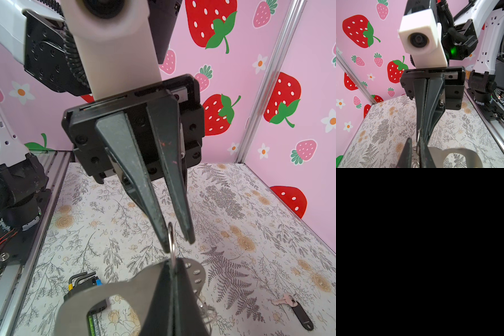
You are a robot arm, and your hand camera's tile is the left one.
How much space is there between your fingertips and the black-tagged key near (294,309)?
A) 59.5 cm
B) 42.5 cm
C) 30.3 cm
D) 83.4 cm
B

